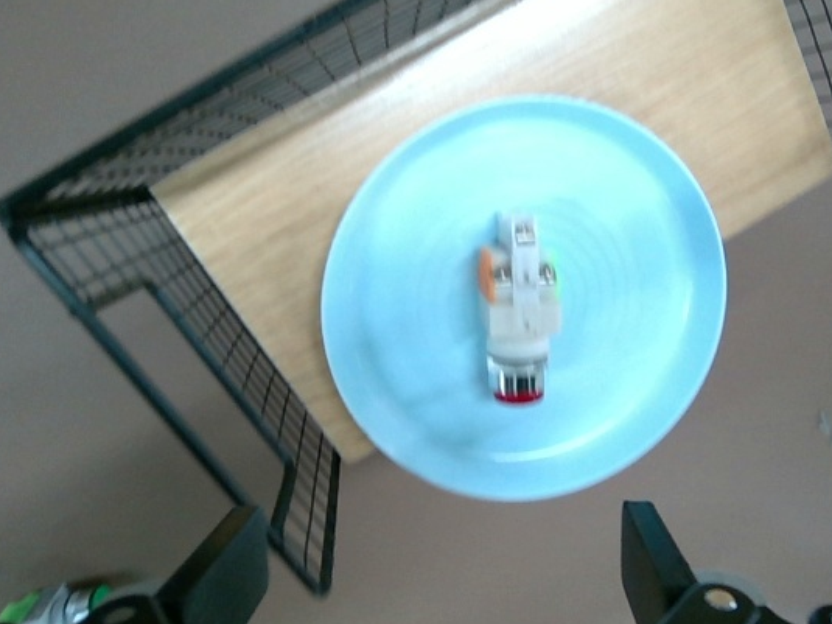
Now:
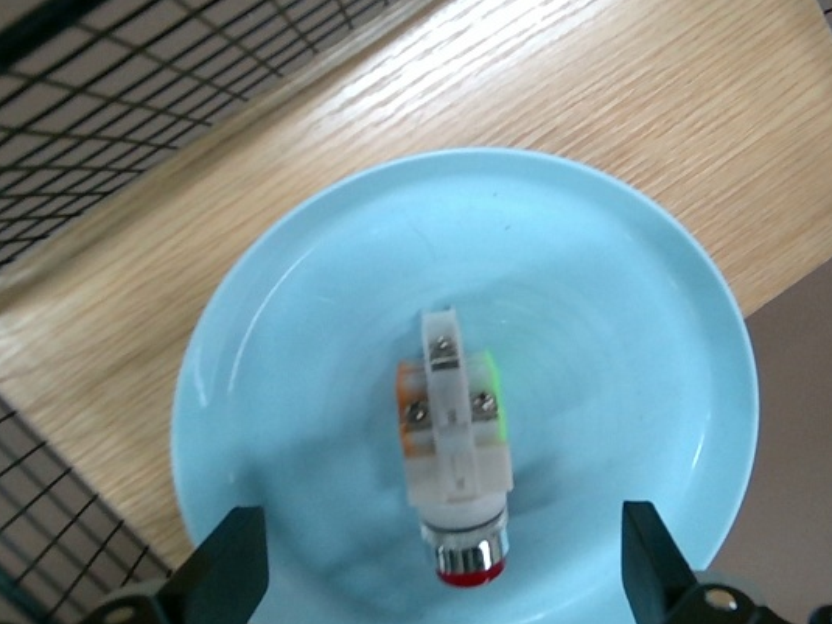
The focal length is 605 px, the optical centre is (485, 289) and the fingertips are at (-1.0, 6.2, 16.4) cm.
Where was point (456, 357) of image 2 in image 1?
[533, 238]
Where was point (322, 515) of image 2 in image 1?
[410, 361]
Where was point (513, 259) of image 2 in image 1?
[565, 182]
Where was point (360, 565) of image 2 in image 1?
[433, 400]
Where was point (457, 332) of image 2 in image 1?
[535, 222]
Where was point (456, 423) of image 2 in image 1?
[529, 283]
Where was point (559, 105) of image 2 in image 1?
[604, 73]
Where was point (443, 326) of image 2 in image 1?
[525, 216]
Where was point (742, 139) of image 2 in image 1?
[730, 113]
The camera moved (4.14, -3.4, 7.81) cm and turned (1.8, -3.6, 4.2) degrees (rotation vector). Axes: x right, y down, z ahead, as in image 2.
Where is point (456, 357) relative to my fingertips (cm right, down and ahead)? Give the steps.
Match in image 1: (533, 238)
Lens distortion: small
Corrected for the turn = (533, 238) rotated by (-1.8, 3.6, -4.2) degrees = (568, 252)
Parallax in x = 568 - 456 = 112 px
Pixels from centre = 568 - 485 = 83 px
Depth = (focal length * move right - pixels from centre * move ahead) / parallax = (605 * 4.14 - 83 * 7.81) / 112 = (2504.7 - 648.23) / 112 = 1856.47 / 112 = 16.6 cm
Right of the camera = (x - centre x) * depth / focal length = (456 - 485) * 16.6 / 605 = -0.8 cm
Down from the camera = (y - centre y) * depth / focal length = (357 - 289) * 16.6 / 605 = 1.9 cm
From the fingertips = (right, down, depth) - fingertips = (-0.8, 1.9, 16.6) - (-1.0, 6.2, 16.4) = (0.2, -4.3, 0.2) cm
Would closing now pinch that exact spot? no
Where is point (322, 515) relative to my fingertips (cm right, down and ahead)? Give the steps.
Match in image 1: (410, 361)
Lens distortion: small
Corrected for the turn = (410, 361) rotated by (-1.8, 3.6, -4.2) degrees = (454, 384)
Parallax in x = 454 - 322 = 132 px
Pixels from centre = 454 - 485 = -31 px
Depth = (focal length * move right - pixels from centre * move ahead) / parallax = (605 * 4.14 - (-31) * 7.81) / 132 = (2504.7 - (-242.11)) / 132 = 2746.81 / 132 = 20.8 cm
Right of the camera = (x - centre x) * depth / focal length = (322 - 485) * 20.8 / 605 = -5.6 cm
Down from the camera = (y - centre y) * depth / focal length = (515 - 289) * 20.8 / 605 = 7.8 cm
From the fingertips = (right, down, depth) - fingertips = (-5.6, 7.8, 20.8) - (-1.0, 6.2, 16.4) = (-4.6, 1.6, 4.4) cm
Would closing now pinch that exact spot? no
